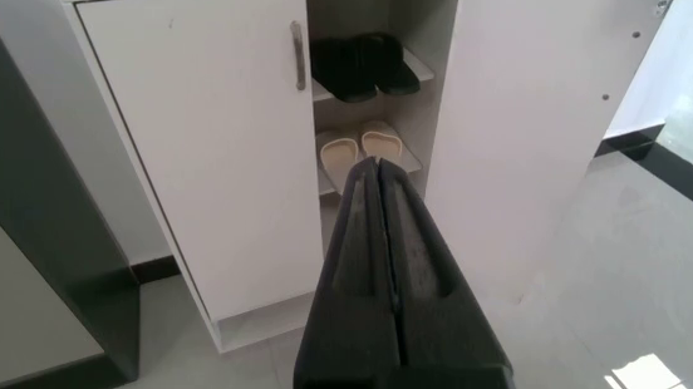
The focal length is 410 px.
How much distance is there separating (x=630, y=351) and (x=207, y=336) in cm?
76.1

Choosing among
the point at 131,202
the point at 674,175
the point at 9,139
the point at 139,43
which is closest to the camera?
the point at 139,43

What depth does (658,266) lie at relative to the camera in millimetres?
868

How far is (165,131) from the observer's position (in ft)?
1.360

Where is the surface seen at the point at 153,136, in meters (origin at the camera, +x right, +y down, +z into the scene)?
(-0.196, -0.059, 0.414)

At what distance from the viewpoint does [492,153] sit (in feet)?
1.807

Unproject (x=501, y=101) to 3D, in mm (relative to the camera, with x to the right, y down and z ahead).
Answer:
(189, -115, 501)

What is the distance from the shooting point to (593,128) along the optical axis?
490 millimetres

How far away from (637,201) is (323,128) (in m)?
0.793

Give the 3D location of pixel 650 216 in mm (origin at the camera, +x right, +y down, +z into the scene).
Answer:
(710, 51, 954)

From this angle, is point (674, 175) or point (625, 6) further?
point (674, 175)

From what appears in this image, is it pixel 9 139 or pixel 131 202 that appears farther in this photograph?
pixel 131 202

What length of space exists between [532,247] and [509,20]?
0.360m

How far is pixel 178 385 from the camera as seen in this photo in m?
0.667

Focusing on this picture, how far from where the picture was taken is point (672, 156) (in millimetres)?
1078

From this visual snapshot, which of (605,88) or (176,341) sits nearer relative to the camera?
(605,88)

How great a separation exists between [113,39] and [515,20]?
1.295ft

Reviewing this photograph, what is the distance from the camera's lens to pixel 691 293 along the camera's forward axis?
830 millimetres

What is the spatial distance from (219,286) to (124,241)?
0.272 m

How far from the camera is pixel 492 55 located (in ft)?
1.540

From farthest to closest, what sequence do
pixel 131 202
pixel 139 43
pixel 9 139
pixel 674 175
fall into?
1. pixel 674 175
2. pixel 131 202
3. pixel 9 139
4. pixel 139 43

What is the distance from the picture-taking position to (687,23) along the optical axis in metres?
0.900

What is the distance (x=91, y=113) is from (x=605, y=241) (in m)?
1.008
